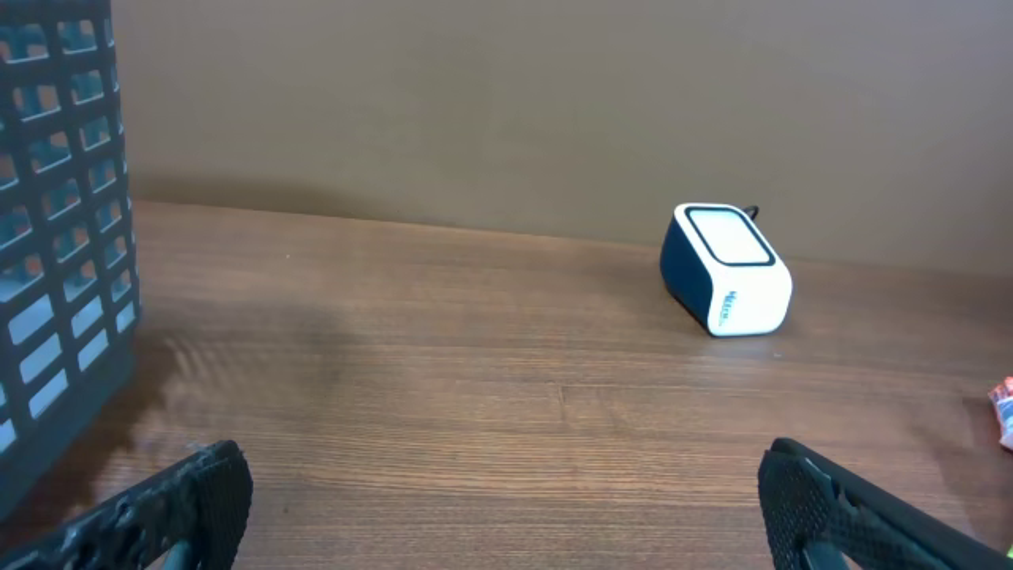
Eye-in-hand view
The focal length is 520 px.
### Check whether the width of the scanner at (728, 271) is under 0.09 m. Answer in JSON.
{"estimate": false}

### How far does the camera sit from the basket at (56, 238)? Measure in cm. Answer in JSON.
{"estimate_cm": 25}

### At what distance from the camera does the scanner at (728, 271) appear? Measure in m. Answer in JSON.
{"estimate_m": 0.46}

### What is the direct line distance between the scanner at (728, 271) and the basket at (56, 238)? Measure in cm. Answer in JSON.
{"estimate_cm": 47}

